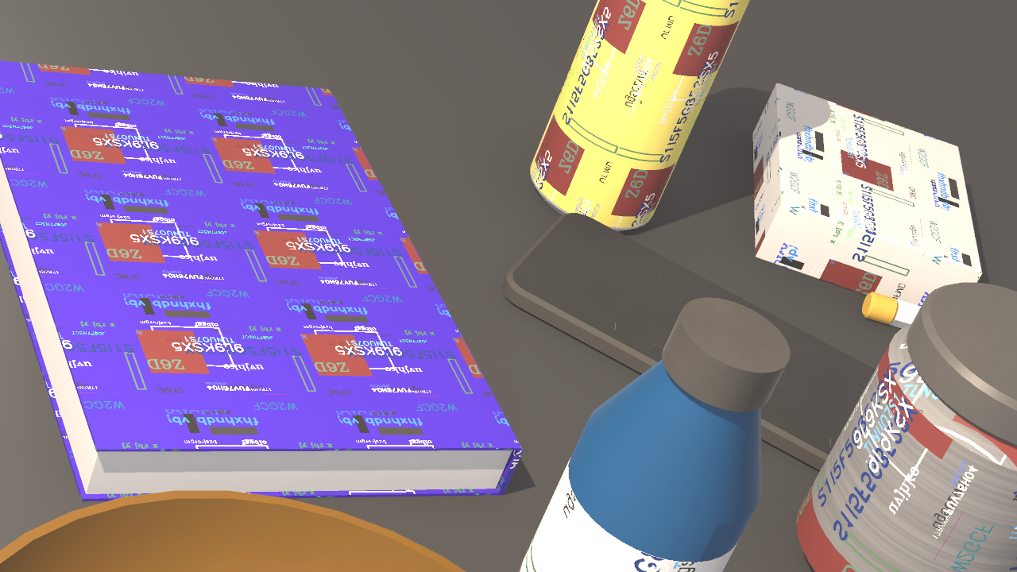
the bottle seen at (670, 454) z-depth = 21 in
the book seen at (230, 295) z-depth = 27 in
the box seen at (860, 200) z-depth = 34 in
